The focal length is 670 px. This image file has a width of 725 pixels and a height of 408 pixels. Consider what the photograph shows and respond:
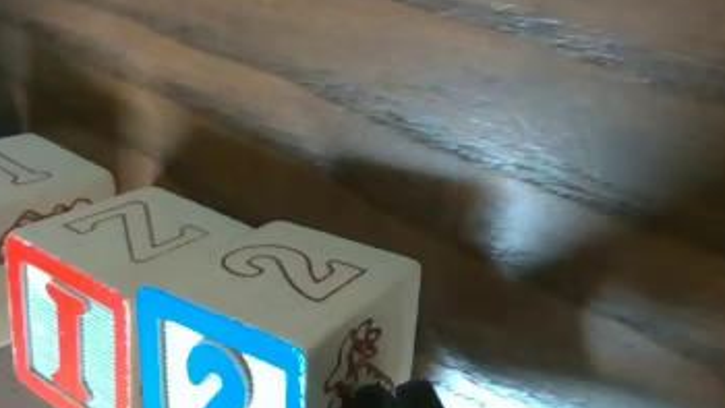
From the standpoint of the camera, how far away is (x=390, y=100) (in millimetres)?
99

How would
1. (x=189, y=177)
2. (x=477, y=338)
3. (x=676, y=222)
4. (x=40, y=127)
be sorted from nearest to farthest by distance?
(x=676, y=222) → (x=477, y=338) → (x=189, y=177) → (x=40, y=127)

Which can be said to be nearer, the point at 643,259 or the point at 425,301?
the point at 643,259

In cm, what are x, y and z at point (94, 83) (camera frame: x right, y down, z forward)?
(-5.3, -2.4, 13.4)

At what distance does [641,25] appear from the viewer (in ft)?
0.255

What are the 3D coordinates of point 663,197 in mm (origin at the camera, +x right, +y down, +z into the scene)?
(37, -1, 82)

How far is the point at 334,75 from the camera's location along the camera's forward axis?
10.3cm

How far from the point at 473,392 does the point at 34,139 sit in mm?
105

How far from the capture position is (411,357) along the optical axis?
10.6 cm

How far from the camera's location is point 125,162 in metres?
0.136

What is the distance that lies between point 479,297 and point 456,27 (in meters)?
0.039

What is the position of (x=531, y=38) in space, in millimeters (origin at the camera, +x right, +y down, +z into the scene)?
(22, -21, 85)

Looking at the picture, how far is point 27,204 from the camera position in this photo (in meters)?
0.124

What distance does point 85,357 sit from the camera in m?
0.105

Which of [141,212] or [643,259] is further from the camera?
[141,212]

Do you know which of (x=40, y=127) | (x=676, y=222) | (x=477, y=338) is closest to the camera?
(x=676, y=222)

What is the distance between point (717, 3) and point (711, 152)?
0.67 inches

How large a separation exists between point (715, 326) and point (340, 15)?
6.6cm

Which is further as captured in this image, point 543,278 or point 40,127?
point 40,127

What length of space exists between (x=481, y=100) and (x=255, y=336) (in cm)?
4.3

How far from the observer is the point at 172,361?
3.68 inches

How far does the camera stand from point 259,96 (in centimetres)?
11.2
